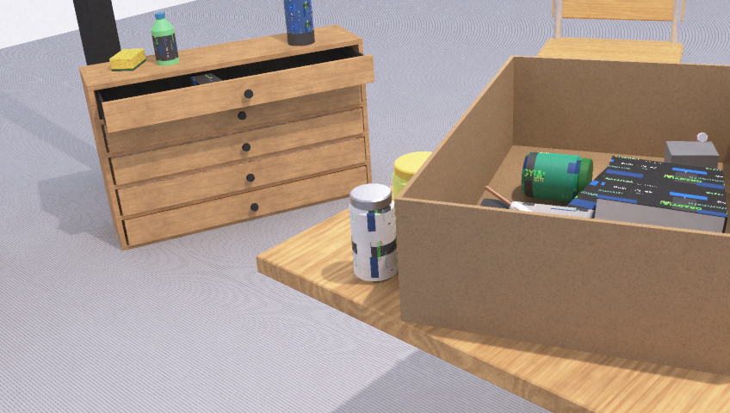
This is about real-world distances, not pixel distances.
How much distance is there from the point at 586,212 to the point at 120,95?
1.824 metres

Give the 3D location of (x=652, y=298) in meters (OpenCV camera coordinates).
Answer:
(0.312, 0.100, 0.905)

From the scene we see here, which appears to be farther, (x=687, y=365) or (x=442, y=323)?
(x=442, y=323)

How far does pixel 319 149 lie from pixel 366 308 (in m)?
1.730

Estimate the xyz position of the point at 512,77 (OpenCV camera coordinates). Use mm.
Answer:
(260, -226, 1469)

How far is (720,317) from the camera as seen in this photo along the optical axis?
88.5 cm

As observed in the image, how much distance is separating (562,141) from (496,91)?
203 mm

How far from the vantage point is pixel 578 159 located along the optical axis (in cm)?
128.1

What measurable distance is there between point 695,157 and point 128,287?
1712 mm

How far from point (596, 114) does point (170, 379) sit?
120.5 centimetres

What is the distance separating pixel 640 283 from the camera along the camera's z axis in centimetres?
90.3

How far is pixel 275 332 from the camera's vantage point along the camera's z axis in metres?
2.190

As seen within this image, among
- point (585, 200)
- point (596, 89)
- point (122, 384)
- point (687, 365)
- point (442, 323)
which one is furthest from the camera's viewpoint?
point (122, 384)

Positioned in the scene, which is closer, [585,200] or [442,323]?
[442,323]

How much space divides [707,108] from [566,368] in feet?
2.129

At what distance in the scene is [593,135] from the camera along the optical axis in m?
1.468

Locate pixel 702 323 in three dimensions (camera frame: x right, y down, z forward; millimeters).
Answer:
(362, 126, 896)

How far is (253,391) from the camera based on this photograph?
197.3 centimetres

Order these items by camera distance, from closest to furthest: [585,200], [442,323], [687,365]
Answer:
[687,365] → [442,323] → [585,200]

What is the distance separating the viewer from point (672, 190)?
1.010 metres

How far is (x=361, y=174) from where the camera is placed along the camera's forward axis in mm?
2878

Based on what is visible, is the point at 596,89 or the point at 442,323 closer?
the point at 442,323

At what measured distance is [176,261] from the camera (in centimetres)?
257.4
